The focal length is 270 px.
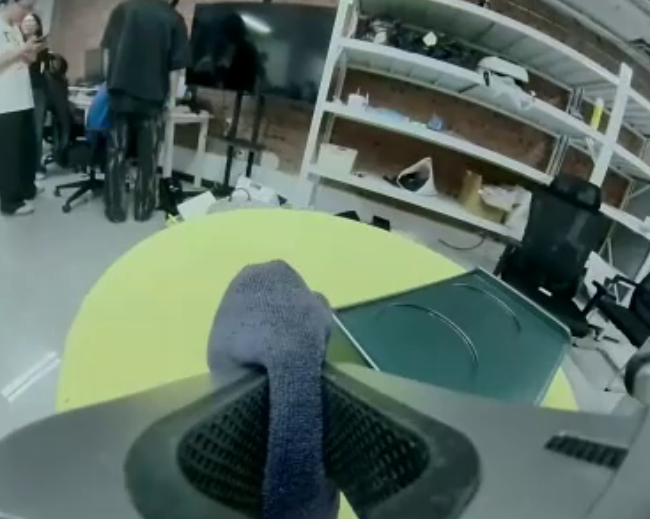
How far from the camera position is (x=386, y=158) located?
2.361 m

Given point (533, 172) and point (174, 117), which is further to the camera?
point (174, 117)

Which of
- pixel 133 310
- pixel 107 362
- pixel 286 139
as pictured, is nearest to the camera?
pixel 107 362

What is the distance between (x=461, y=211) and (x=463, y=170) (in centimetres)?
75.6

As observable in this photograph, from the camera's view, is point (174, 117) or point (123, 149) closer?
point (123, 149)

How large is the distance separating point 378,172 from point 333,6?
1.621 meters

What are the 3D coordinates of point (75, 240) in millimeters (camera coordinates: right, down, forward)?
(-1688, -96, 1386)

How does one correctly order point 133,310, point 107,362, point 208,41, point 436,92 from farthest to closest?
point 436,92
point 208,41
point 133,310
point 107,362

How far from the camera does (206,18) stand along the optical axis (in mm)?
1604

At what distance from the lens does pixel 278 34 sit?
1.627 meters

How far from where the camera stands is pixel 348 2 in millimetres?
1302

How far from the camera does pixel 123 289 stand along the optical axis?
261 mm

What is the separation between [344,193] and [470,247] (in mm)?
1347

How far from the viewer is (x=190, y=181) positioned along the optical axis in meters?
2.682

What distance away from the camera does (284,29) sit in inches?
63.16

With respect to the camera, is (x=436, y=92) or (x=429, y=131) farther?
(x=436, y=92)

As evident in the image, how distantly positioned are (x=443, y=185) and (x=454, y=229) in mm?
443

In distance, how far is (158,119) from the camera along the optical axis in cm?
155.4

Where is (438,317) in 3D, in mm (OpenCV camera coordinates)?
(103, 54, 238)

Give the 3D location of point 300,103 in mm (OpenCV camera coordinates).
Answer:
(-173, -1203, 1869)

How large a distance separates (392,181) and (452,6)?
4.252 ft

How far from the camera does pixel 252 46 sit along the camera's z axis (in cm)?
169.1

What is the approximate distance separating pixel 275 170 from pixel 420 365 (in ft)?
8.632
